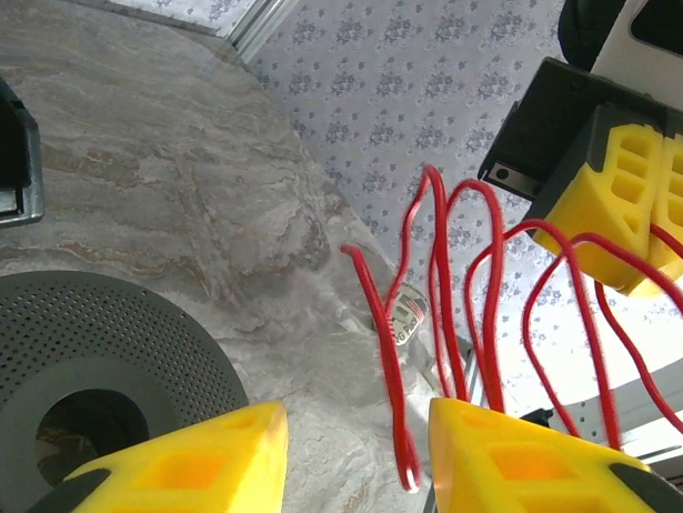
- Of the point at (271, 504) and the point at (312, 462), which sits deeper in the scene?
= point at (312, 462)
- Is the point at (63, 99) nearer to the camera than the point at (139, 510), or the other way round?
= point at (139, 510)
- Work out which of the point at (94, 132) and the point at (603, 320) is closer to the camera.
= point at (94, 132)
- Kindly provide the distance between the point at (139, 510) and the point at (603, 320). [centimeters] Number only.
= 78.4
- Estimate, in the real 3D scene, the distance from the point at (271, 504) to the point at (63, 99). [centimeters] Number only.
= 46.8
- the camera and the point at (293, 56) less than 40 cm apart? (Y/N)
= N
